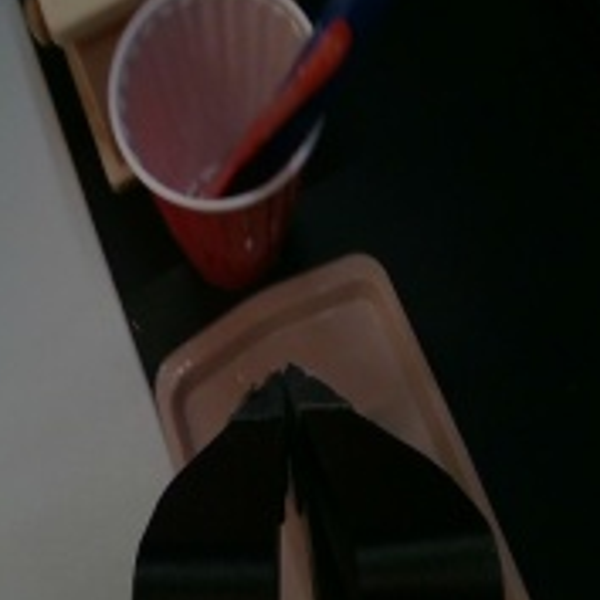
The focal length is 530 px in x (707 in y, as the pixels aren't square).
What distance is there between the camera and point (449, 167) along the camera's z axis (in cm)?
36.2

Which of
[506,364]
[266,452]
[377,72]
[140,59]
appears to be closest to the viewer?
[266,452]

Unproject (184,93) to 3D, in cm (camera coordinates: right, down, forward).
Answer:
(-6.5, -8.6, 29.6)

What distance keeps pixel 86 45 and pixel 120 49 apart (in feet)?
0.131

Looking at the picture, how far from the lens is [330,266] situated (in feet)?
1.075

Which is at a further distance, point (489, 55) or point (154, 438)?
point (489, 55)

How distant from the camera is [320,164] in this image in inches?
14.17

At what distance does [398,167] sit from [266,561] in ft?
1.023

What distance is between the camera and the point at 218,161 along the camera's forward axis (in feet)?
1.122

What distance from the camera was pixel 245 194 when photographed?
0.239m

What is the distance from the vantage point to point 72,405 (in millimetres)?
301

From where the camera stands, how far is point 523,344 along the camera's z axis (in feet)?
1.063

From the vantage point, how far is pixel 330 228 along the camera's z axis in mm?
345

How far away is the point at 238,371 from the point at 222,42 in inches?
5.39

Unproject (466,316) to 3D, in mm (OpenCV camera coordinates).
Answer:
(100, 8, 328)

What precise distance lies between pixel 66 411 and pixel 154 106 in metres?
0.141

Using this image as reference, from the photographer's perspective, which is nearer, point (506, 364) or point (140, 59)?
point (140, 59)

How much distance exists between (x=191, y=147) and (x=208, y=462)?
0.829ft

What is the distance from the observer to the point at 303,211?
0.348m

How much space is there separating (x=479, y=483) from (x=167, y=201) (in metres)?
0.196

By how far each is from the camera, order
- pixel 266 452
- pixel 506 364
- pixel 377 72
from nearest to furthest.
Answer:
1. pixel 266 452
2. pixel 506 364
3. pixel 377 72

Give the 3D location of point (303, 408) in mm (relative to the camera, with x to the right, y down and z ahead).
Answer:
(1, 18, 114)

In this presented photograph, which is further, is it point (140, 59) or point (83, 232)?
point (83, 232)
